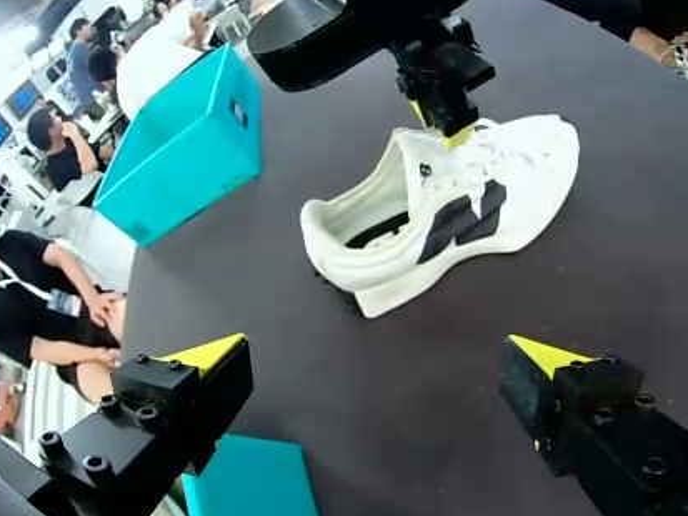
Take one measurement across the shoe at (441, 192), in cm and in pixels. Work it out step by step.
Actual span: about 12.7 cm
Edges: (412, 130), (472, 257)
Span in pixels = sqrt((472 - 412)^2 + (257 - 130)^2) = 140 px
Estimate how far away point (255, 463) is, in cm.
20.8
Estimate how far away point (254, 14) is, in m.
2.727
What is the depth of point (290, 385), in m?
0.317
